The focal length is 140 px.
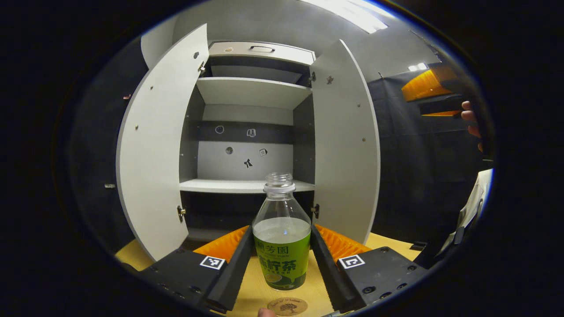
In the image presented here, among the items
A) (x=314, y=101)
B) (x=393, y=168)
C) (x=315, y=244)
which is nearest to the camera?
(x=315, y=244)

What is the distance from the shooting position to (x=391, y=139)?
2.908 ft

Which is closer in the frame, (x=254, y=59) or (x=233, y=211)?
(x=254, y=59)

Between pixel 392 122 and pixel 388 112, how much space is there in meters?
0.11

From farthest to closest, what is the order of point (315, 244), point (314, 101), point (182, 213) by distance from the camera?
1. point (314, 101)
2. point (182, 213)
3. point (315, 244)

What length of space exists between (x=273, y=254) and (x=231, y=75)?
841 millimetres

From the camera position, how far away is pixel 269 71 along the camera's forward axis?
59.2cm

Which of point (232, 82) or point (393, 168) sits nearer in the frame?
point (232, 82)

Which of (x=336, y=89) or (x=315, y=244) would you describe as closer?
(x=315, y=244)

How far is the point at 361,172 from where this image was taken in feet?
0.95

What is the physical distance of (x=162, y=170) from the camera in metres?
0.25

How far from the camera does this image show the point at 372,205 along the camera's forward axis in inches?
9.71

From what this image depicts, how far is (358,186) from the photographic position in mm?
294

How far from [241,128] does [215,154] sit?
199 millimetres

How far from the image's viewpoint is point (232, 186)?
46.2cm

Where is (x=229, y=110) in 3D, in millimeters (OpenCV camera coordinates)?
(-276, -304, 670)

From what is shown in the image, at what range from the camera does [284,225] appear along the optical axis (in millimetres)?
115

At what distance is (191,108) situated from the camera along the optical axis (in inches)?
17.27

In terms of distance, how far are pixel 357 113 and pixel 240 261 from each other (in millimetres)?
382

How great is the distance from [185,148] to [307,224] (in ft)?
1.69

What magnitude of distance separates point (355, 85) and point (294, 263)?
1.414 feet

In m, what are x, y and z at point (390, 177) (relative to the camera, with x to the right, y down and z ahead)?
(0.886, 0.152, 0.886)

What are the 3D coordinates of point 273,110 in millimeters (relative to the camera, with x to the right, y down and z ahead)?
(-44, -319, 740)
